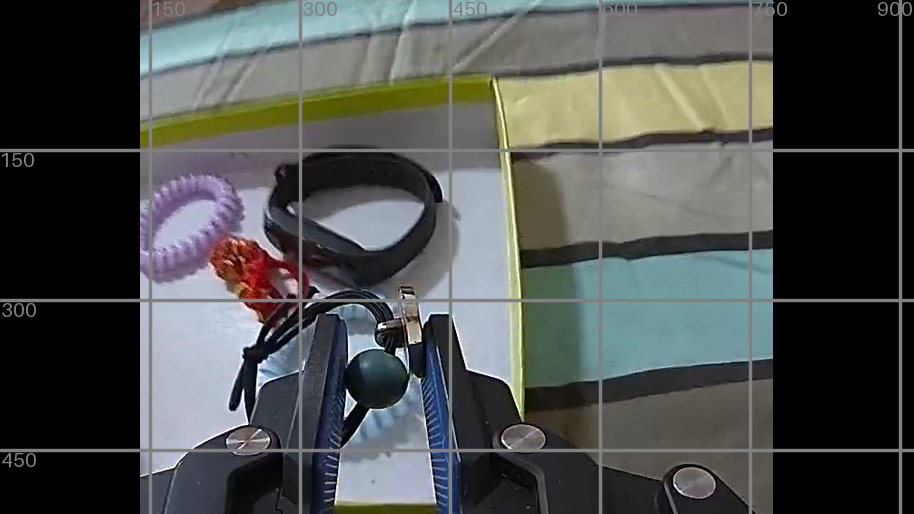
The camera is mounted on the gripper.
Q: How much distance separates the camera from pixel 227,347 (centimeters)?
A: ~18.4 centimeters
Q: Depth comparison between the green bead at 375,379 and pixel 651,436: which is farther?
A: pixel 651,436
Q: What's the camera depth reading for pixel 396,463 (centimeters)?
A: ~15.5 centimeters
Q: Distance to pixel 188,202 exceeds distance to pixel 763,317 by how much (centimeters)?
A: ~6.5 centimeters
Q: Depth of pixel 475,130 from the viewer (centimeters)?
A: ~21.4 centimeters
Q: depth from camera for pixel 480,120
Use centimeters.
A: ~21.1 centimeters
